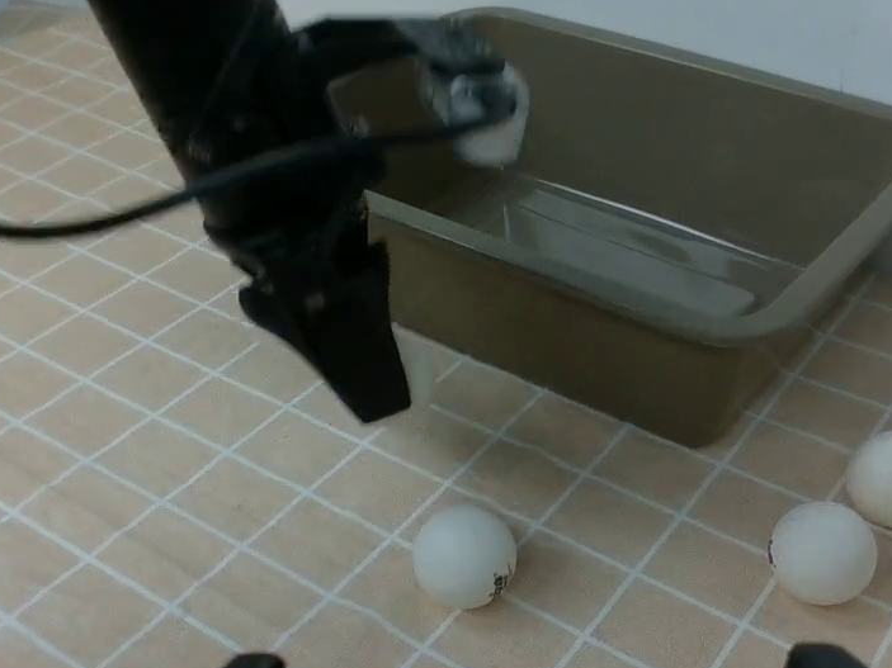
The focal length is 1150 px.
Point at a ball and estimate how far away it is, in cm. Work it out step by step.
Pixel: (820, 550)
Edge pixels: (785, 515), (860, 591)
Apparent size = √((860 - 785)² + (591 - 515)²) = 107 px
Real size ≈ 3.9 cm
Depth = focal length · real size / apparent size = 1150 · 3.9 / 107 = 41.9 cm
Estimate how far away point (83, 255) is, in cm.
64.8
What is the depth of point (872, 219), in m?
0.496
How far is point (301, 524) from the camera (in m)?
0.488
